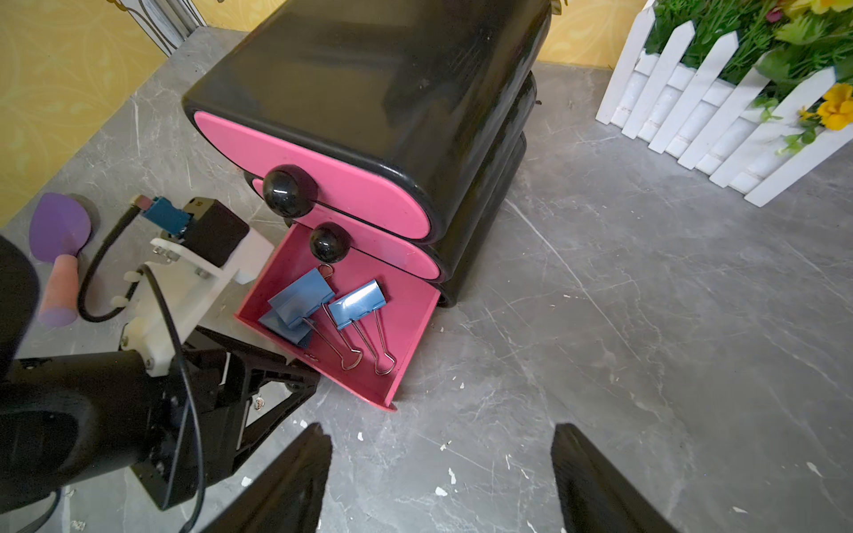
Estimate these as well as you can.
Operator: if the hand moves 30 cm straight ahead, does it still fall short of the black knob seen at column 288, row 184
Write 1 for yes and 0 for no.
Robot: 0
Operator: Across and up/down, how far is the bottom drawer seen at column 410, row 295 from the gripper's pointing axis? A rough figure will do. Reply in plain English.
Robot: In the end effector's frame, pointing the fingers straight at the bottom drawer seen at column 410, row 295 calls for a shift of 3 cm to the left and 7 cm down.
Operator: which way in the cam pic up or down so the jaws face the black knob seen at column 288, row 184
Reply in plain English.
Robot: It has to go up to point at the black knob seen at column 288, row 184.
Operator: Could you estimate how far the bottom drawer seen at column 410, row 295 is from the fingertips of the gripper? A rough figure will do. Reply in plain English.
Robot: The bottom drawer seen at column 410, row 295 is 21 cm away.
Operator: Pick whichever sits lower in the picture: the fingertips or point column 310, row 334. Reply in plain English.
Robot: The fingertips are lower in the picture.
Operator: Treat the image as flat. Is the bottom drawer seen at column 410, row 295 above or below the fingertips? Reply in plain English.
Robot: The bottom drawer seen at column 410, row 295 appears above the fingertips in the image.
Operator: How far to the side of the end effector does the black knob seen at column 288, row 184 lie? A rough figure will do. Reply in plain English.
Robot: It comes to 9 cm to the left.
